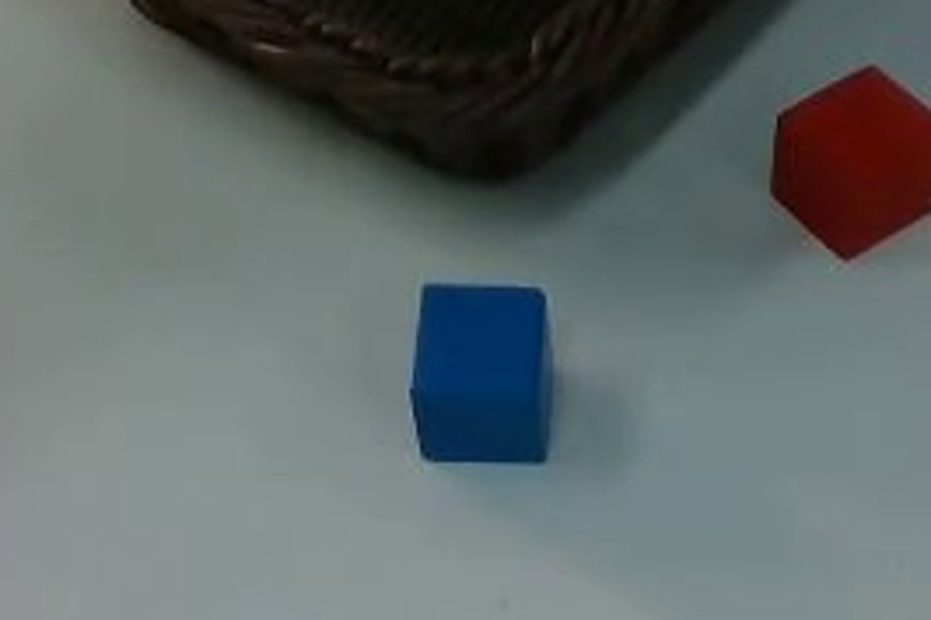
For the basket at [260, 15] to come early in a sideways sweep across the picture, which side should the sweep start on, left or right? -> Left
If the frame were rotated by one half-turn, where would the red block at [855, 159] sit relative to the small blue block at [481, 369], right or left? -> Left
Between the red block at [855, 159] and the image centre, which has the larger pixel x-coordinate, the object or the centre? -> The object
